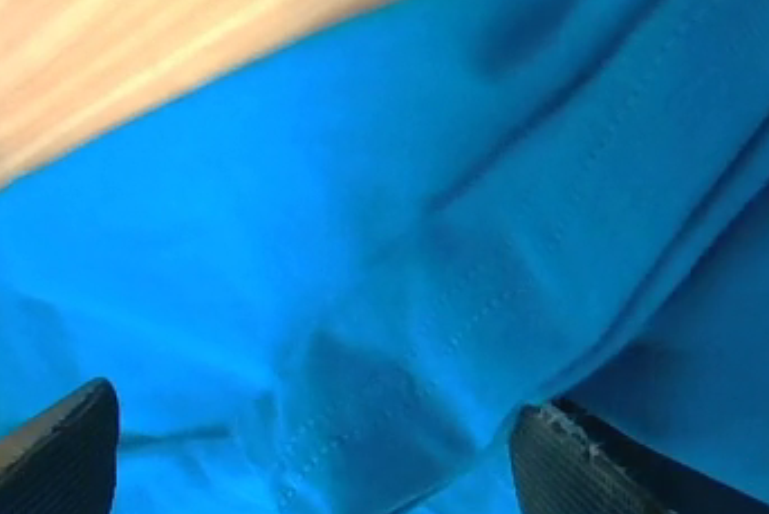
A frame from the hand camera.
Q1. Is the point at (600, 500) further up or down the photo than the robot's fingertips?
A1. In the photo, the point at (600, 500) appears further down.

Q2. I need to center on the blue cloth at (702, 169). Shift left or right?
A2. I'd say right.

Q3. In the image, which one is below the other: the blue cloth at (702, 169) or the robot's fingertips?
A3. The robot's fingertips appear below the blue cloth at (702, 169) in the image.

